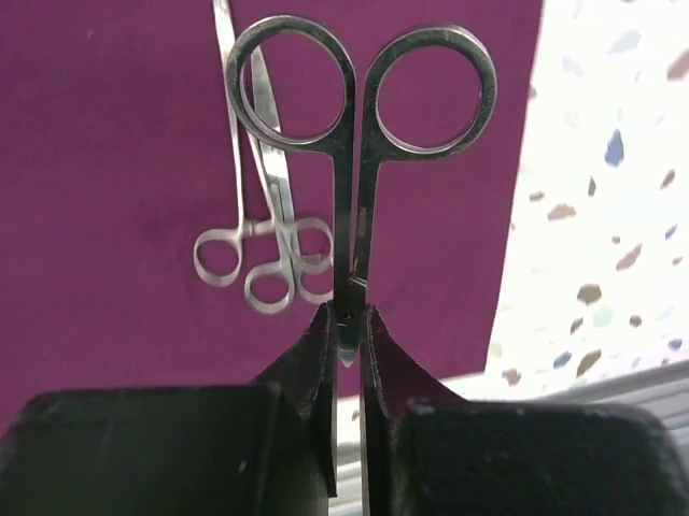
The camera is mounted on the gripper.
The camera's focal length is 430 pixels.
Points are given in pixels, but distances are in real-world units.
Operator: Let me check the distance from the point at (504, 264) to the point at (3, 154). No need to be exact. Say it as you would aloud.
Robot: twenty-six centimetres
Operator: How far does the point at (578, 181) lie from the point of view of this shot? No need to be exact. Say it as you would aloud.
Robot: twenty-four centimetres
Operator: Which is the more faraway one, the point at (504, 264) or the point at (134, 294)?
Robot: the point at (504, 264)
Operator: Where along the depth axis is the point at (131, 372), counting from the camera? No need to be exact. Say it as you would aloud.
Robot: twenty-four centimetres
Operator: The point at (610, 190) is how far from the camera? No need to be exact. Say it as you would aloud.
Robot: twenty-five centimetres
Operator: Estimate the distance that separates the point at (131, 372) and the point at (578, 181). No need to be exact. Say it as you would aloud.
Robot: twenty-eight centimetres
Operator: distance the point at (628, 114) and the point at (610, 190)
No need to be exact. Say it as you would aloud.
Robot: four centimetres
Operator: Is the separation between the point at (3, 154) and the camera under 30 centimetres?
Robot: yes
